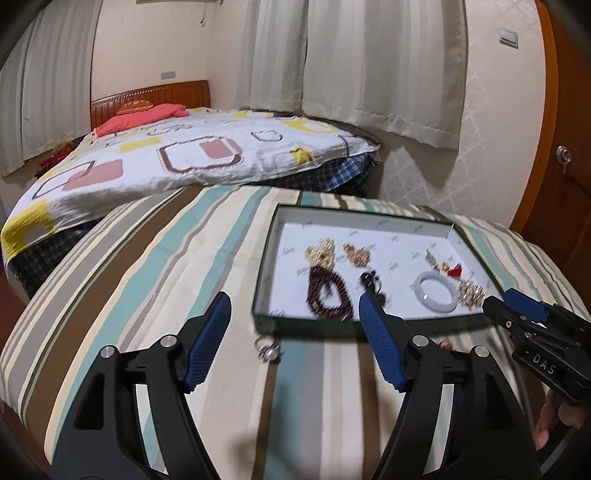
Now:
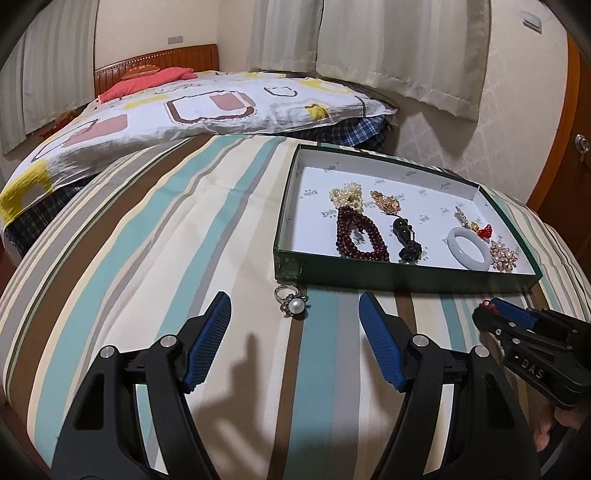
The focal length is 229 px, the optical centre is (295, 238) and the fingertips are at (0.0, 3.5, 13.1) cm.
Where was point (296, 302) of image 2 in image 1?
[271, 351]
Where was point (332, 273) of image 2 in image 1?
[302, 327]
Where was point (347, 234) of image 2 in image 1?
[316, 291]
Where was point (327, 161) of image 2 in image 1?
[304, 217]
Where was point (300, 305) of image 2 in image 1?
[274, 353]
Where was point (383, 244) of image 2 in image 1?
[348, 298]
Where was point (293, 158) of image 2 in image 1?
[271, 221]
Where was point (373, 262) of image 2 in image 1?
[338, 316]
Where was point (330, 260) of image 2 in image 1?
[296, 319]
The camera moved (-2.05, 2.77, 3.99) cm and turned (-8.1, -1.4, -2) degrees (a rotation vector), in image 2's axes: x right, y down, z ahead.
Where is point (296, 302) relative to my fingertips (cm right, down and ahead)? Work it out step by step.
In image 1: (271, 351)
Lens distortion: too large to triangulate
Depth by eye ≈ 14.9 cm
Right of the camera ≈ 0.0 cm
Down from the camera ≈ 4.3 cm
Offset = (right, down, depth) - fingertips = (0.0, 4.3, 14.9) - (0.0, 3.5, 13.1) = (0.0, 0.8, 1.8) cm
Between the fingers? no
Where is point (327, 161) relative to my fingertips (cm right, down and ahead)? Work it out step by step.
In image 1: (304, 217)
Lens distortion: too large to triangulate
Depth by eye ≈ 31.4 cm
Right of the camera ≈ 4.5 cm
Down from the camera ≈ -11.1 cm
Offset = (right, down, depth) - fingertips = (4.5, -11.1, 31.4) - (0.0, 3.5, 13.1) = (4.5, -14.6, 18.3) cm
Between the fingers? no
